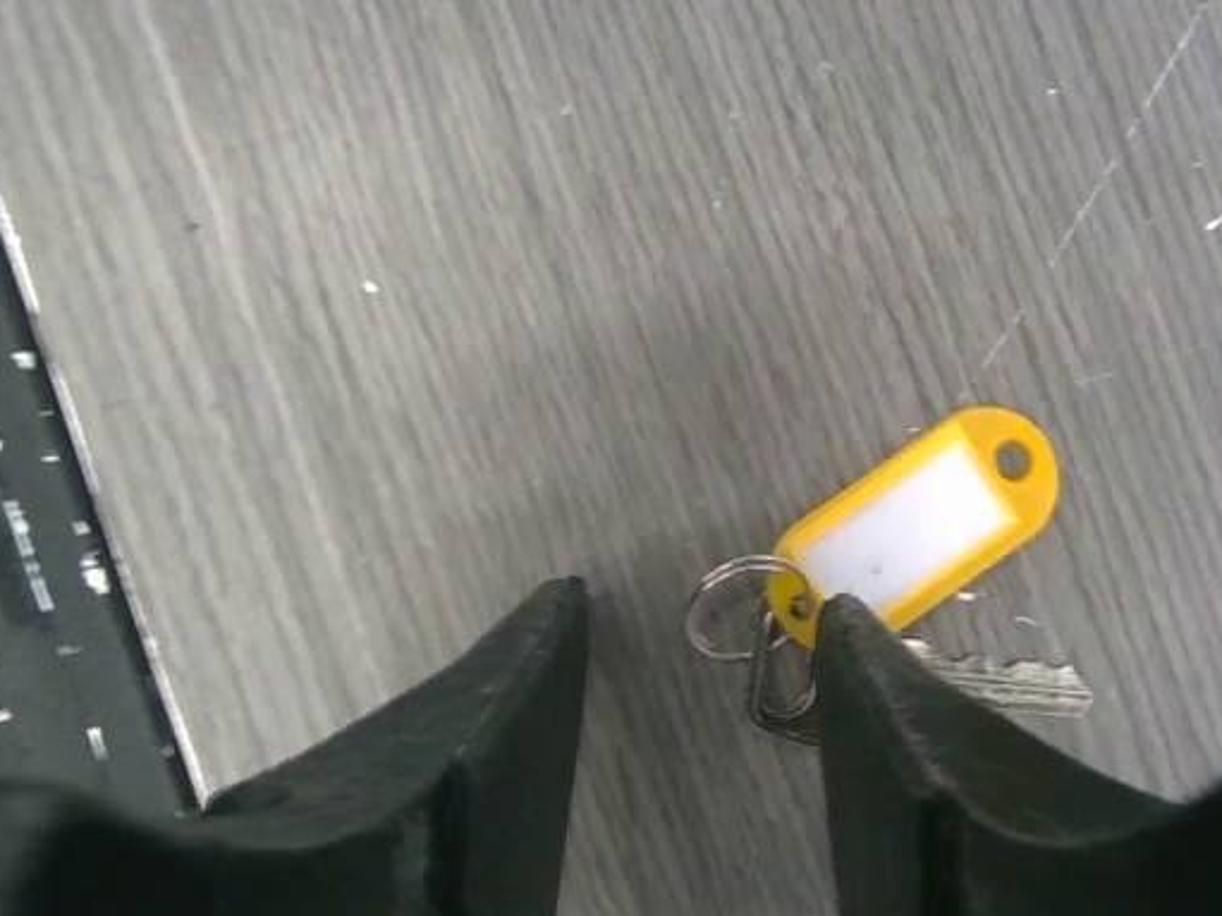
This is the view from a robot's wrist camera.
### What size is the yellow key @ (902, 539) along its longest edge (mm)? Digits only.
49

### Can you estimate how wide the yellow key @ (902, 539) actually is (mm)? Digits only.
22

